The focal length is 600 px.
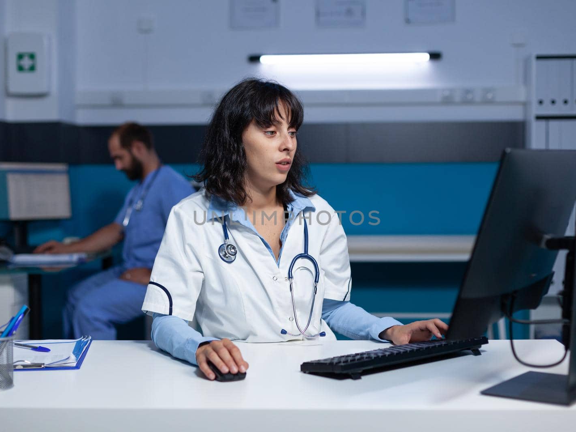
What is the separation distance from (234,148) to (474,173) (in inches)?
96.1

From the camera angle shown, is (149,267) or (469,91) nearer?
(149,267)

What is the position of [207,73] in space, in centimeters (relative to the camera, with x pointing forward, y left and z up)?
(369, 50, 88)

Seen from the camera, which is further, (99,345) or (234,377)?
(99,345)

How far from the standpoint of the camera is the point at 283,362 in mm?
1104

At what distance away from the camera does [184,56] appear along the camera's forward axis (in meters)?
3.70

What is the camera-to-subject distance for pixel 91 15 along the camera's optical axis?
372 centimetres

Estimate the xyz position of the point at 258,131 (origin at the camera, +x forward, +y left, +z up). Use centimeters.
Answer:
(145, 7, 20)

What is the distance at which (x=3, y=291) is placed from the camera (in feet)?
7.95

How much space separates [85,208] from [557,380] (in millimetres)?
3254

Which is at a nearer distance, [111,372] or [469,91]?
[111,372]

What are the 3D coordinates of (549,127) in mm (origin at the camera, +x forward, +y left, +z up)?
(3313, -1441, 488)

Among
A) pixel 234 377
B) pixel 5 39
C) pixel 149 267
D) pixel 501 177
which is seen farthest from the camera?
pixel 5 39

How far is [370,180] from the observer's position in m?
3.63

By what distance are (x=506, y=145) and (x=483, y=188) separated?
0.28 m

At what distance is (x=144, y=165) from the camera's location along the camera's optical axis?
306 centimetres

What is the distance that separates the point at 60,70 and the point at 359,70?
1767 mm

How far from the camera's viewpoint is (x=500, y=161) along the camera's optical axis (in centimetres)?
80

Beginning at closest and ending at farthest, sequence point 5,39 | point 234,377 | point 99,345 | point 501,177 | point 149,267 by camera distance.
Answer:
point 501,177, point 234,377, point 99,345, point 149,267, point 5,39

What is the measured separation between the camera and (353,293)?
1.56m

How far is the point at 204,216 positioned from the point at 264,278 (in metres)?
0.20

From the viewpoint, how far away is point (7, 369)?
970 millimetres

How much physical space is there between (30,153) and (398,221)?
7.23 feet
